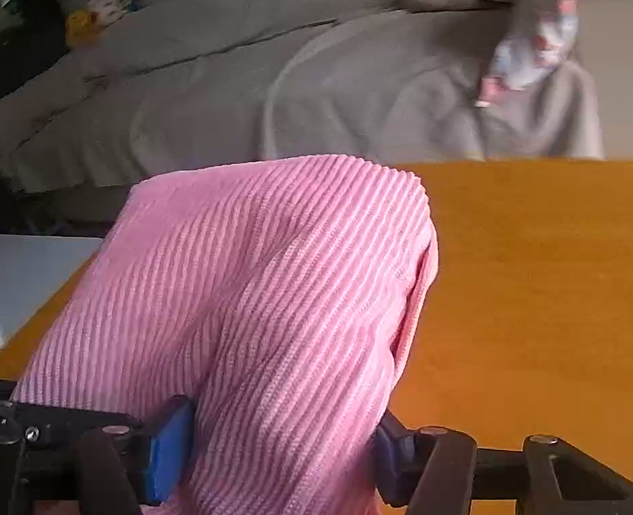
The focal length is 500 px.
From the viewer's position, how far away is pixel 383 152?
3.058 ft

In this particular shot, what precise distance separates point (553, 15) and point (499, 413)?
643 millimetres

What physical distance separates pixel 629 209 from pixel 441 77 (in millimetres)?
638

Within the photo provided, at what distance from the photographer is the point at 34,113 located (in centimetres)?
197.3

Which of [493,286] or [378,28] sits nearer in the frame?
[493,286]

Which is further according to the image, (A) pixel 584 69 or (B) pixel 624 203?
(A) pixel 584 69

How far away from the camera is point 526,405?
173 millimetres

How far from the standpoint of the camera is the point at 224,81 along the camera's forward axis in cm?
122.1

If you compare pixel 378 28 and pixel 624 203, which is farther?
pixel 378 28

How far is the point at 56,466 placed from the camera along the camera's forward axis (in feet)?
0.241

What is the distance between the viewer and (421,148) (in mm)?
882

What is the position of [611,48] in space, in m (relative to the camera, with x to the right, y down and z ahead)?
(0.438, -0.310, 0.604)

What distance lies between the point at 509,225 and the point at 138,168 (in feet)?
4.199

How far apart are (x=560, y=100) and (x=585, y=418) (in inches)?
26.40

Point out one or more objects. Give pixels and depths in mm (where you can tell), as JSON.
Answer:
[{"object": "pink ribbed garment", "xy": [268, 304]}, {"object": "orange tabletop", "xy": [605, 304], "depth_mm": 198}]

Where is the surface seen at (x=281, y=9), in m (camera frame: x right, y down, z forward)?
(-0.101, -0.828, 1.536)

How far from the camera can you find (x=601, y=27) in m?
0.589

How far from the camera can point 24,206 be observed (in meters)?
1.996
